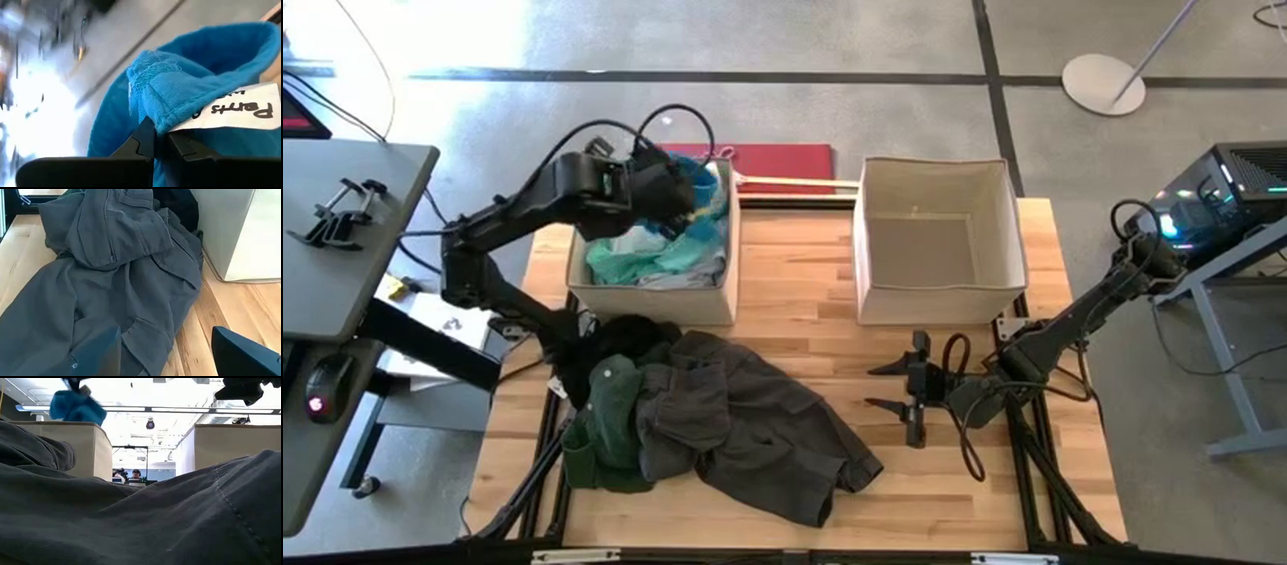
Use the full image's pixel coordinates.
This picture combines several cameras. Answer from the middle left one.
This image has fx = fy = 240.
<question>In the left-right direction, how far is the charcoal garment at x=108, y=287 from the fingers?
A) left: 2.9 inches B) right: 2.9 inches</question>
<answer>A</answer>
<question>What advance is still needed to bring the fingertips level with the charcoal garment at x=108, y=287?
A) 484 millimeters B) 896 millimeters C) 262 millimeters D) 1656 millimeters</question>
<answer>C</answer>
